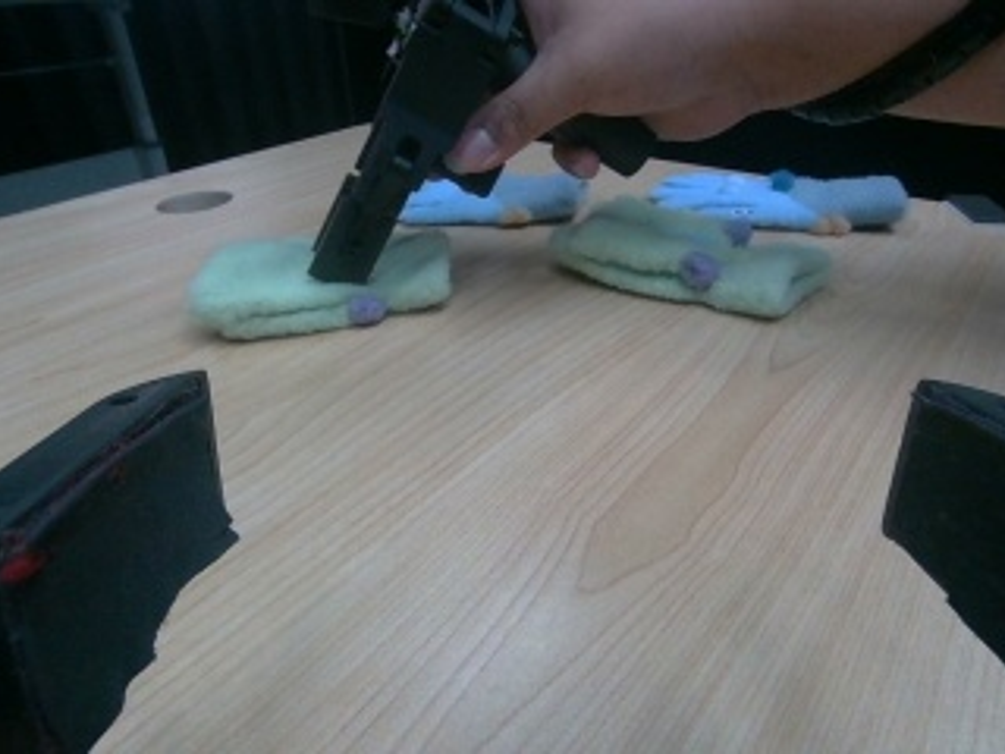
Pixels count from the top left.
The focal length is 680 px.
| the pale green mitten @ 648,249 length estimate | 4.4 inches |
| direct distance the pale green mitten @ 648,249–the sock @ 255,293 | 6.6 inches |
| depth to the pale green mitten @ 648,249 | 11.7 inches |
